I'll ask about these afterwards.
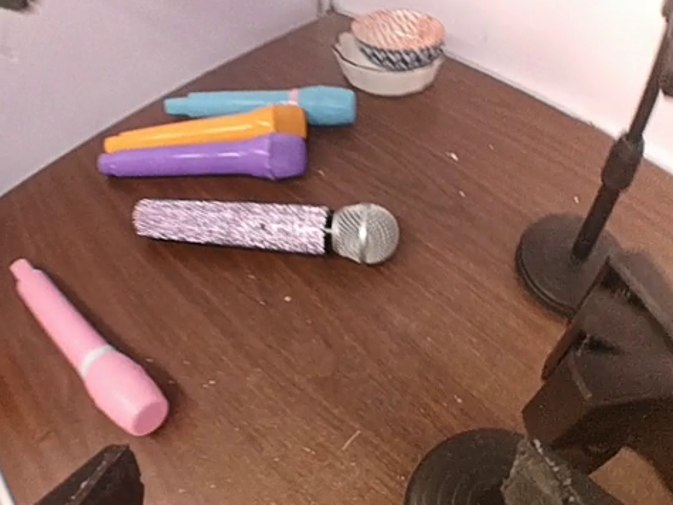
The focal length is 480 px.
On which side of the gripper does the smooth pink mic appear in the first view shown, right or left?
Left.

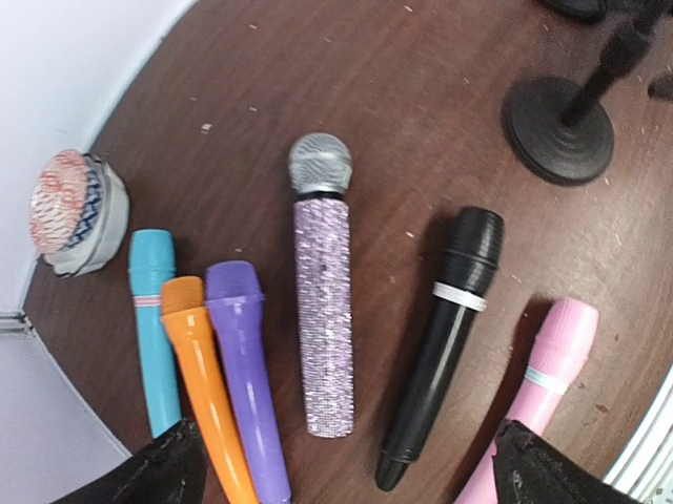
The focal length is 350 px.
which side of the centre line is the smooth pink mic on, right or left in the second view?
Right.

